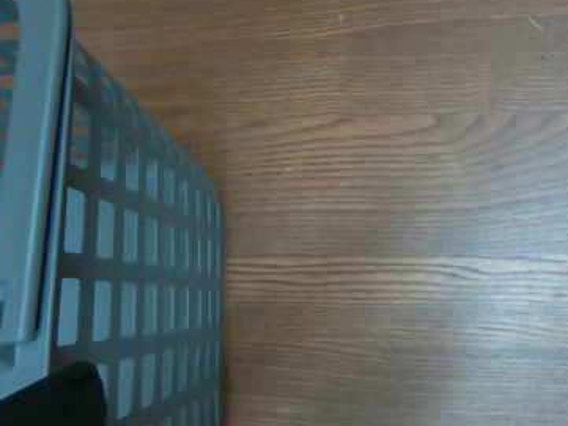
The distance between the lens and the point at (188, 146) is 19.2 in.
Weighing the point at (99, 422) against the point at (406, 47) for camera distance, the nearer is the point at (99, 422).
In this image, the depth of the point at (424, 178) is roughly 16.6 in.
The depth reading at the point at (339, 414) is 16.1 in.
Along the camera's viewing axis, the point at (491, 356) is 15.1 in out.
